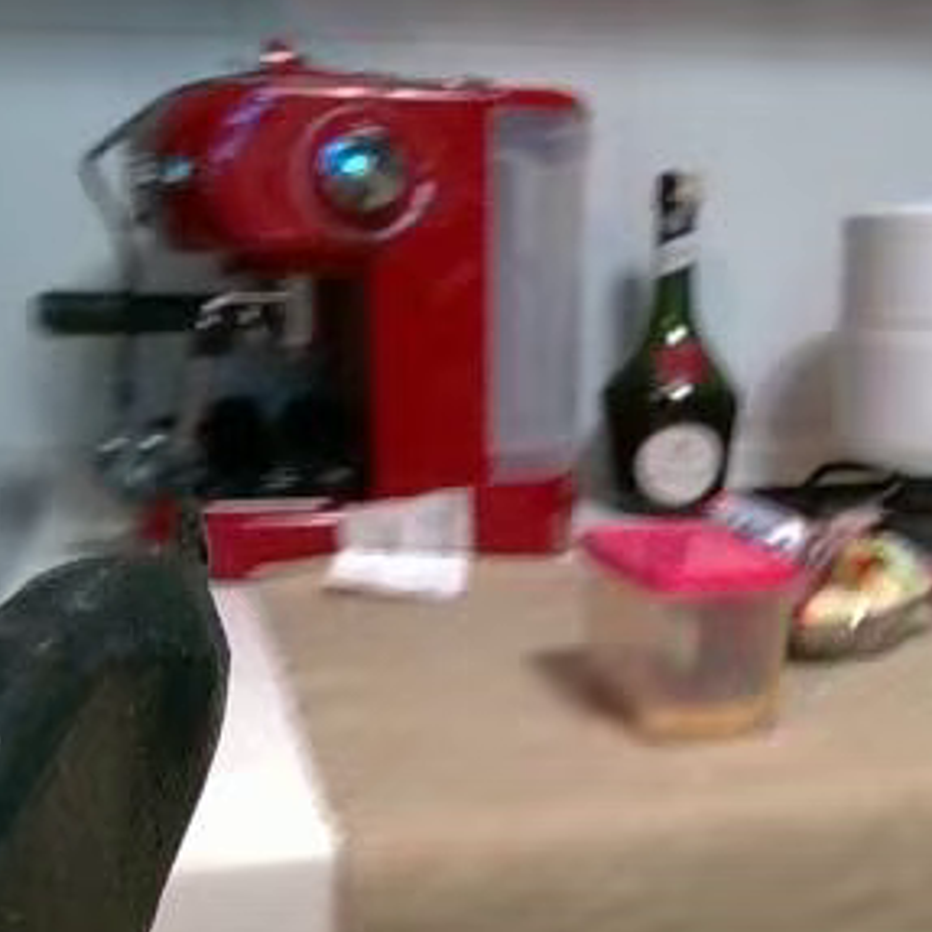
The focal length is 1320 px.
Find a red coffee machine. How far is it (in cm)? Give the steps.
Position in the image: (384, 225)
Opposite edges: (40, 305), (576, 321)
Size in the image = √((576 − 40)² + (321 − 305)²) = 536 px
Actual size ≈ 32.2 cm
Depth = focal length × actual size / size in the image = 1320 × 32.2 / 536 = 79.3 cm
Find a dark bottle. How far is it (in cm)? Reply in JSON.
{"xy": [667, 397], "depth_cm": 90.7}
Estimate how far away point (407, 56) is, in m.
0.93
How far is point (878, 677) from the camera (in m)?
0.57
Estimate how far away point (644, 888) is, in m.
0.43
